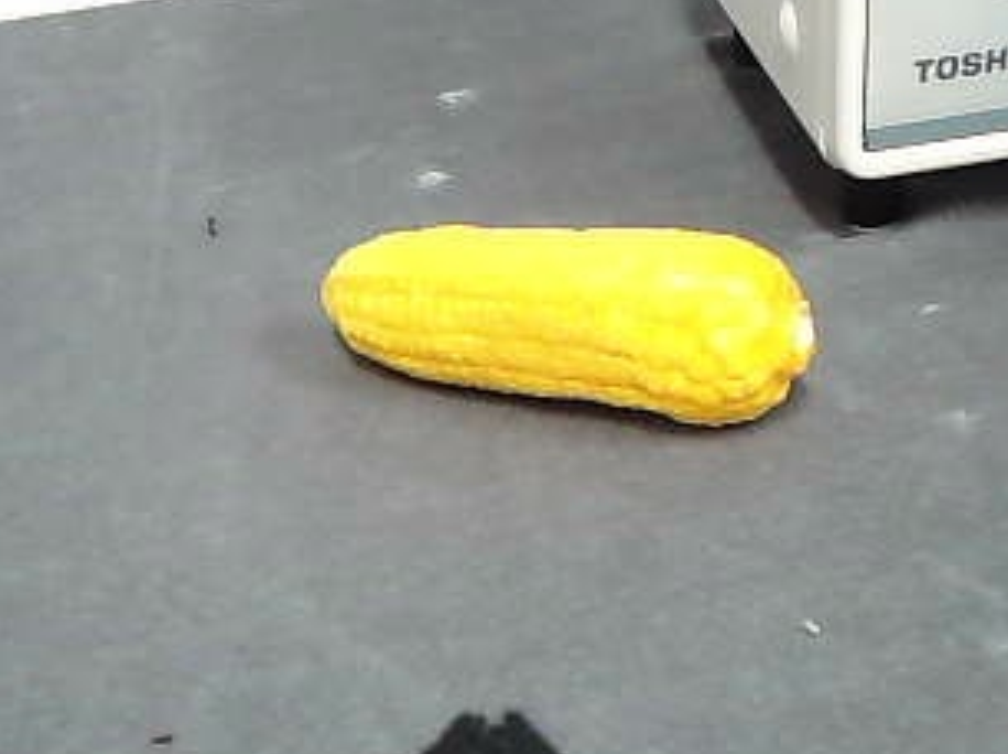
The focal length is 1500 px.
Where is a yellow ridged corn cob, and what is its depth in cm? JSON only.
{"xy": [685, 325], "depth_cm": 34.2}
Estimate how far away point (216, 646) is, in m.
0.32
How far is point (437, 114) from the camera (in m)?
0.56
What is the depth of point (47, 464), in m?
0.39
